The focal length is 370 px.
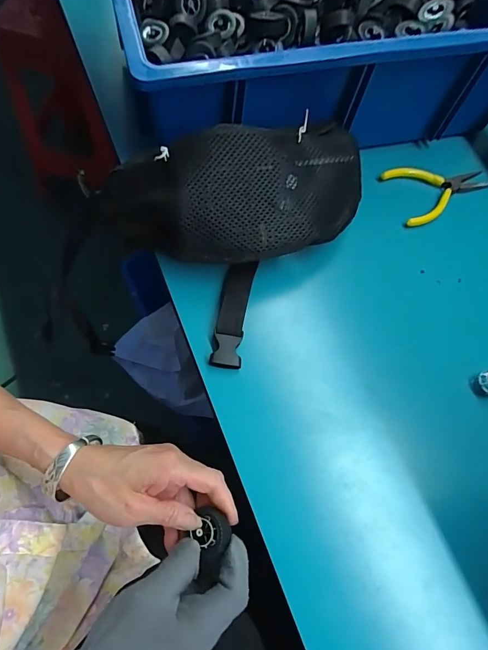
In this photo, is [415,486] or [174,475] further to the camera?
[415,486]

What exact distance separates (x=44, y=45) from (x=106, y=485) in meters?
1.183

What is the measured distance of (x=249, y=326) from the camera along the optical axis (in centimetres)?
37.9

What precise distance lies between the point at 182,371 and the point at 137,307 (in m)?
0.220

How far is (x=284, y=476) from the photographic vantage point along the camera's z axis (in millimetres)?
316

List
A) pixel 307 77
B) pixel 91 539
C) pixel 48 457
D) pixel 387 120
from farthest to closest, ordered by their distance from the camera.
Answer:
pixel 387 120, pixel 307 77, pixel 91 539, pixel 48 457

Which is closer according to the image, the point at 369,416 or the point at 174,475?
the point at 174,475

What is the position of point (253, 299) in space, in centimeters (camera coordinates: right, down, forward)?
(0.7, -1.5, 38.8)

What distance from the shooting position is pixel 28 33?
1.032 m

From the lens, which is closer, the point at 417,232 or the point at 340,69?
the point at 340,69

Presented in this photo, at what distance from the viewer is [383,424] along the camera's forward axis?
0.353 m

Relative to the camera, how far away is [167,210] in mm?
364

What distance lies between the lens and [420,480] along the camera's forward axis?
1.081ft

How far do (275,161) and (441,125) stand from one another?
0.259 m

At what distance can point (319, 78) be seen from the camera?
42.6 centimetres

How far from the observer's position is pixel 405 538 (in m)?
0.297

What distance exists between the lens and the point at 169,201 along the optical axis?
36.0 cm

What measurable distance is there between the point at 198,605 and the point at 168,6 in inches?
25.97

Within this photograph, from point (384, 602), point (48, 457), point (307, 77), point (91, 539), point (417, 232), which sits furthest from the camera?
point (417, 232)

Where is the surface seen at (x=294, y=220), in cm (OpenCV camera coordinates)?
(4.4, -8.7, 39.2)

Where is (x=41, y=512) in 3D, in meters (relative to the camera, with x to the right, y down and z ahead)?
(-0.174, 0.163, 0.273)

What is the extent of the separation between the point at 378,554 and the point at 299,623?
0.287 ft

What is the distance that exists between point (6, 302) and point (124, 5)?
108.4 centimetres
